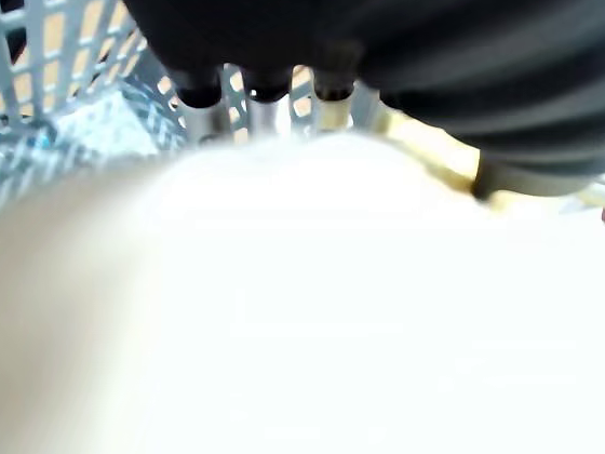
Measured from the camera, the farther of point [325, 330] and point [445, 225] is point [445, 225].
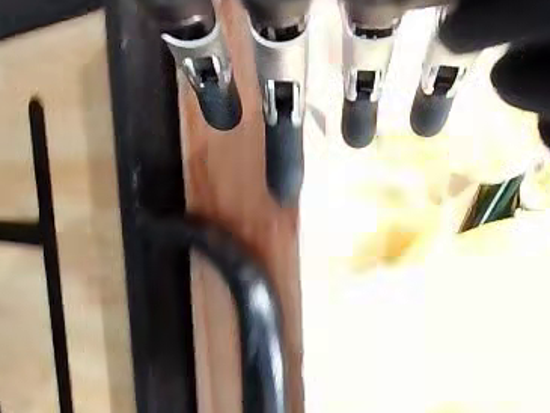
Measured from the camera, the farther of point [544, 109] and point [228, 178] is point [228, 178].
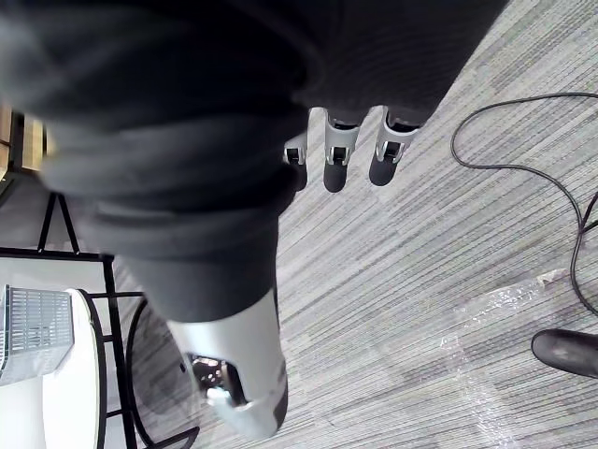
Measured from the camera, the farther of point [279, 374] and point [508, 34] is point [508, 34].
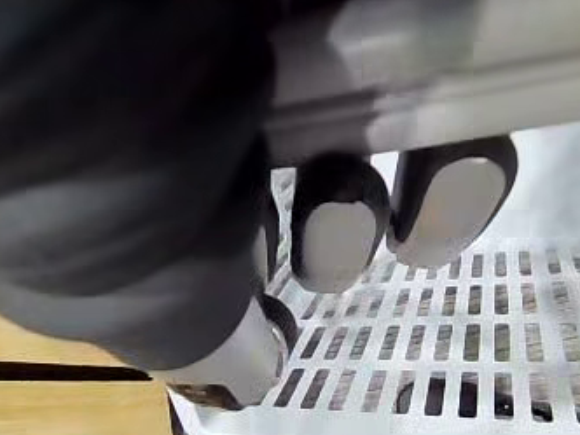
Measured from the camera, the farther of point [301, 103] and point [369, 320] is point [369, 320].
